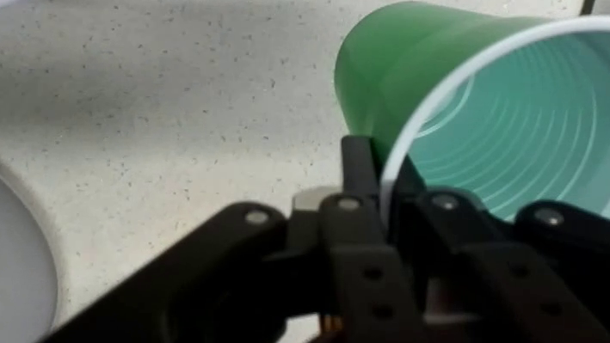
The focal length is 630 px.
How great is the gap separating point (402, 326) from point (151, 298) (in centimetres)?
3.9

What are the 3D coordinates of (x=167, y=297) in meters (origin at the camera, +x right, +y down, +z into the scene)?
(-0.022, 0.020, 0.101)

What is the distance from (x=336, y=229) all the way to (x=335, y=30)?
0.268 meters

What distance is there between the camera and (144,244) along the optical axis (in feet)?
1.435

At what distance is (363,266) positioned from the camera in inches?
4.08

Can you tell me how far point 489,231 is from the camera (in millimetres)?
124

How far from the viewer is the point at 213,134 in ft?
1.310

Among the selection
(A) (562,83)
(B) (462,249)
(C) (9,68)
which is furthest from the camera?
(C) (9,68)

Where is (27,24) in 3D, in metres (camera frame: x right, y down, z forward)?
(-0.157, -0.083, 0.341)

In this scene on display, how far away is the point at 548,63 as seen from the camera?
20.9 cm

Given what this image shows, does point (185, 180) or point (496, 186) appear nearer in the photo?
point (496, 186)

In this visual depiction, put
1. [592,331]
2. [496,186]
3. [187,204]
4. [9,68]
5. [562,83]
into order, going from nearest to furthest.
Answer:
1. [592,331]
2. [562,83]
3. [496,186]
4. [9,68]
5. [187,204]

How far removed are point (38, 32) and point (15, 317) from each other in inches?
8.45

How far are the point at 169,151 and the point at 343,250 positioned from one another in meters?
0.307

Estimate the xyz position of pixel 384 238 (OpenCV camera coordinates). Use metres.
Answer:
(0.014, 0.012, 0.120)

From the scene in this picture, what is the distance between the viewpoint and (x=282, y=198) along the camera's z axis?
0.435 meters

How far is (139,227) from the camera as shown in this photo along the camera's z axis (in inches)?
16.88

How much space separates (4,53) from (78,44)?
0.043m

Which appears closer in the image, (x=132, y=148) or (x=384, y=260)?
(x=384, y=260)

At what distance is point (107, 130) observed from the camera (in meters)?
0.386

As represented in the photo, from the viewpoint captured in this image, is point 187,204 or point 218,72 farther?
point 187,204

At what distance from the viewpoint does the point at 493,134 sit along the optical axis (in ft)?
0.779

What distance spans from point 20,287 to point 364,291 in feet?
1.301
